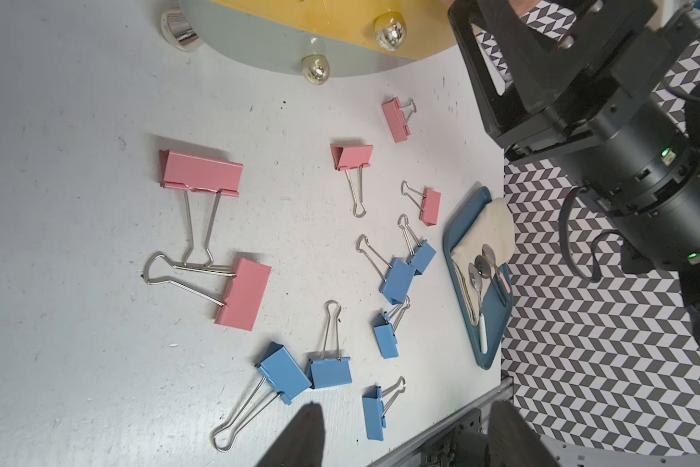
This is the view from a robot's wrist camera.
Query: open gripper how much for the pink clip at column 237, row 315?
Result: Roughly 29 mm.
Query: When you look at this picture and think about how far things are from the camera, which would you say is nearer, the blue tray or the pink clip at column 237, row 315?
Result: The pink clip.
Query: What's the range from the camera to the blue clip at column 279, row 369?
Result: Roughly 291 mm.
